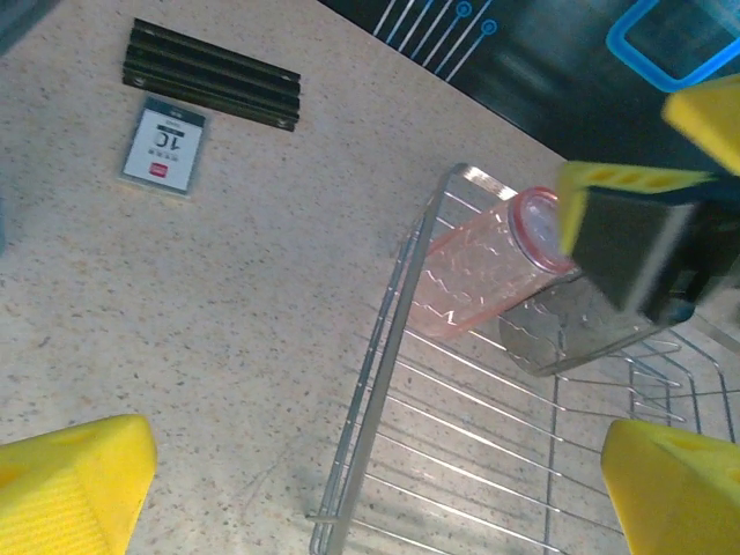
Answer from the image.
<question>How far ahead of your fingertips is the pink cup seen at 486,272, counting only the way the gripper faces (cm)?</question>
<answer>21.0cm</answer>
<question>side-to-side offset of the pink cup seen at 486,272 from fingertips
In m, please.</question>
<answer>right 0.074m</answer>
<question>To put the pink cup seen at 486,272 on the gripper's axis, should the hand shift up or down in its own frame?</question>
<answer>down</answer>
